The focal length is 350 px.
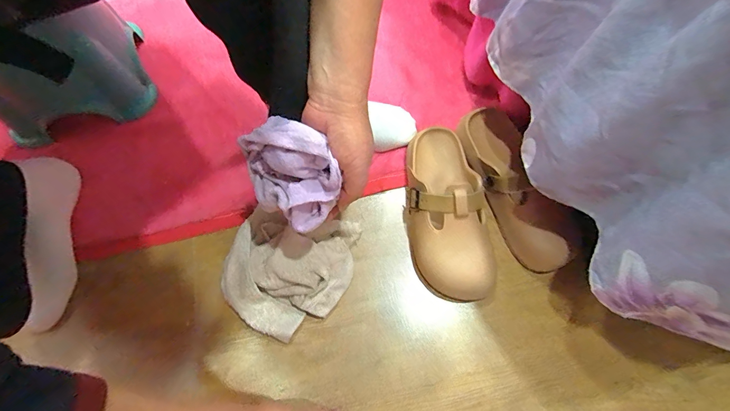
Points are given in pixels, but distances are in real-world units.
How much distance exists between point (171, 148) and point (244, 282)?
10.20 inches

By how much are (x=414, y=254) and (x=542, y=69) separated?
0.906ft

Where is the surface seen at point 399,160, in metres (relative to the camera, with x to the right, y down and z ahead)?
(0.054, -0.070, 0.552)

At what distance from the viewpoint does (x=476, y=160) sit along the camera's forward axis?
515 mm

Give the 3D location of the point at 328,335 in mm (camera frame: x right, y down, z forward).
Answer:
(-48, 173, 467)

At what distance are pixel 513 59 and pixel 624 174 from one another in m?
0.18

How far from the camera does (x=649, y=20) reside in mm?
261

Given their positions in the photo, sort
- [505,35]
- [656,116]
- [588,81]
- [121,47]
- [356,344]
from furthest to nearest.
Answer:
1. [121,47]
2. [356,344]
3. [505,35]
4. [588,81]
5. [656,116]

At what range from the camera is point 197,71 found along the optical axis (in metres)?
0.59

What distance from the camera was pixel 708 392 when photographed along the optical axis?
455 millimetres

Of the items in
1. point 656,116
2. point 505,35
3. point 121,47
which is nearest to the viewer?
point 656,116

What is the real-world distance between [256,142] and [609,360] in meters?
0.51

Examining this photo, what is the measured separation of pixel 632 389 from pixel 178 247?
2.065 ft

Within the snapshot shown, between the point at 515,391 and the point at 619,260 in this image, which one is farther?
the point at 515,391

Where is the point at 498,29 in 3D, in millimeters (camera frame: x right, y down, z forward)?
(162, -213, 424)

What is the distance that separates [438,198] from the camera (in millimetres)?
460

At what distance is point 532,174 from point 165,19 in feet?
2.17

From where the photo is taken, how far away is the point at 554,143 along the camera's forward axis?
0.35 m

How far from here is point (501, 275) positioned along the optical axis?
489 millimetres

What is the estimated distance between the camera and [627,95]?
0.28 m

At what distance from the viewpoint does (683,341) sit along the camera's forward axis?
45.0 cm

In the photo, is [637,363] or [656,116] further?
[637,363]

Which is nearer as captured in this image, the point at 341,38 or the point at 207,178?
the point at 341,38
